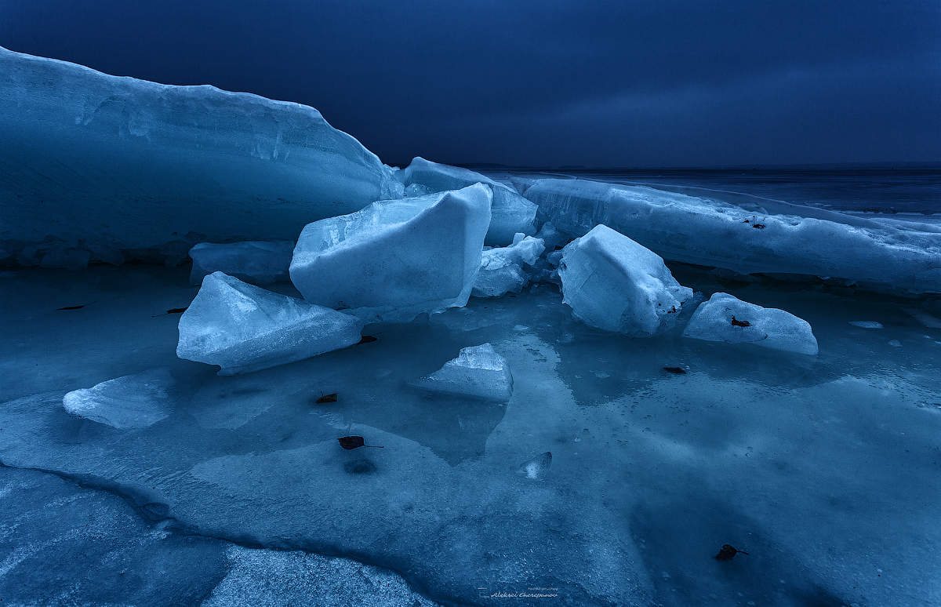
the large ice block at (396, 255) distance to camera	1.70 metres.
